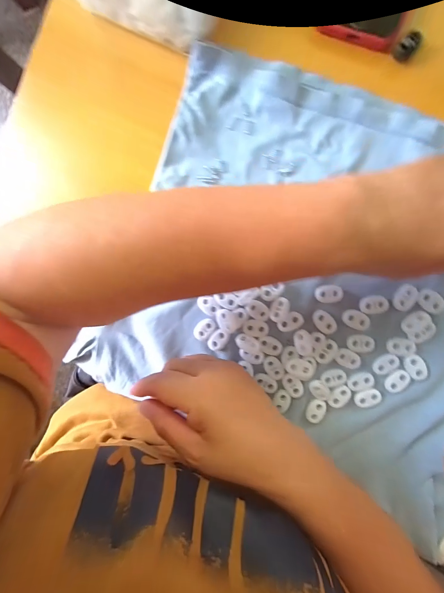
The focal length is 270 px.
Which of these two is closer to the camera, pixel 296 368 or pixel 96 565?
pixel 96 565

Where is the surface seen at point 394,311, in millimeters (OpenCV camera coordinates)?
(147, 13, 230)

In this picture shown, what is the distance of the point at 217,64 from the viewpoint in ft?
0.753

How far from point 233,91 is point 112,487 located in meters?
0.309

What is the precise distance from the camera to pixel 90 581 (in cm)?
12.3

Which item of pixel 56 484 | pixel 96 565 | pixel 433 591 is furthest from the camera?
pixel 433 591

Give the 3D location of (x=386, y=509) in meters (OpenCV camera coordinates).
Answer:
(0.145, 0.189, 0.239)

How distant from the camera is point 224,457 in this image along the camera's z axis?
6.91 inches

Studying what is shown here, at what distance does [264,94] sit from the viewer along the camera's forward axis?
0.752 ft

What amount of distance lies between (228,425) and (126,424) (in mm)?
130

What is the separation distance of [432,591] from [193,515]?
21.1cm

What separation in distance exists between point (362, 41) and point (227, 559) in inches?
14.82

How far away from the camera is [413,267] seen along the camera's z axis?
6.23 inches

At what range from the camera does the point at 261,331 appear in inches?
9.54

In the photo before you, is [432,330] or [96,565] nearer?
[96,565]

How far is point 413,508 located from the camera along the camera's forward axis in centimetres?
23.5

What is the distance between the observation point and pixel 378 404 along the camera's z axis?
0.776 feet

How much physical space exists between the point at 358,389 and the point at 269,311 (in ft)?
0.340

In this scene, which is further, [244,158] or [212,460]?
[244,158]

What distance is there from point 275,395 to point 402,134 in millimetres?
243

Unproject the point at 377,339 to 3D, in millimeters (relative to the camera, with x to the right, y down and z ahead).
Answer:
(135, 37, 233)

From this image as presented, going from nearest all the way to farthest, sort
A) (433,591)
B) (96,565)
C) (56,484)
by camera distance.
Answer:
(96,565), (56,484), (433,591)

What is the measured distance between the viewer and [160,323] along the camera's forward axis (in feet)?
0.835
